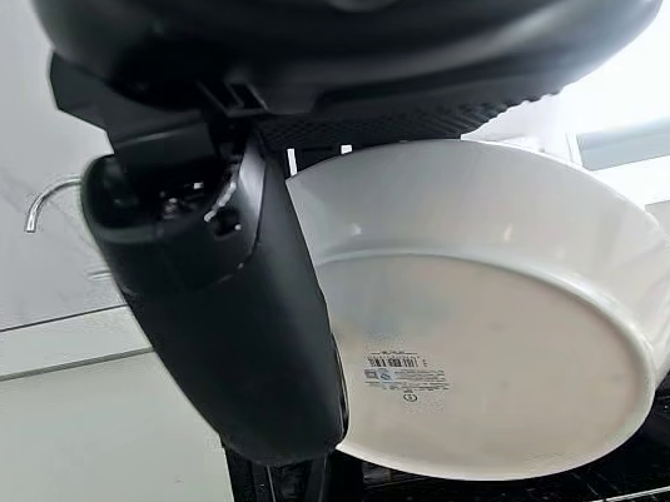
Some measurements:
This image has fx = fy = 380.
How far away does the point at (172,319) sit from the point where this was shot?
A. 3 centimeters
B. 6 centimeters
B
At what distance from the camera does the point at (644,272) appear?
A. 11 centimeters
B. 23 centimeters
A
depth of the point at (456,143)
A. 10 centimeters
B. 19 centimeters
A
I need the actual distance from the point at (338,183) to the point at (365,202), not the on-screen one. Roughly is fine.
1 centimeter
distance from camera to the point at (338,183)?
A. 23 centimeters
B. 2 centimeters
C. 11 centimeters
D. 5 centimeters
C
